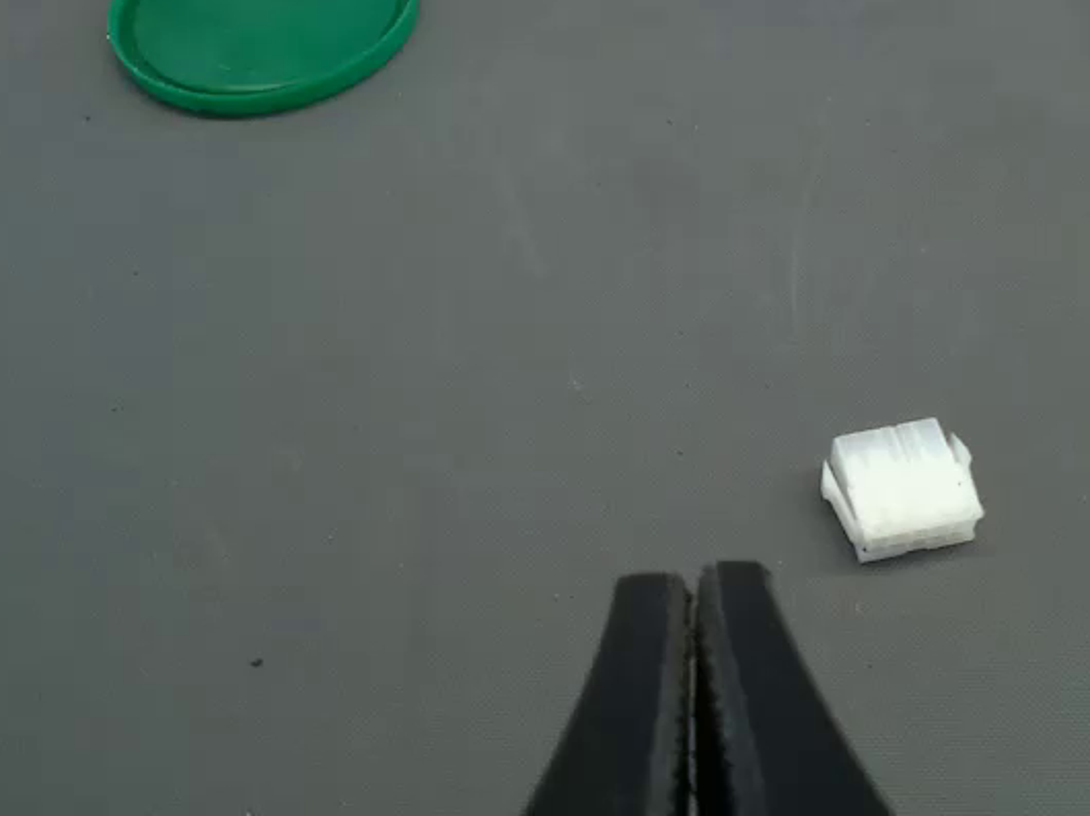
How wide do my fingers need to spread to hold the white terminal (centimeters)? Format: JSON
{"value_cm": 2.8}
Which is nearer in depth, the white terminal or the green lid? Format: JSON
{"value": "white terminal"}
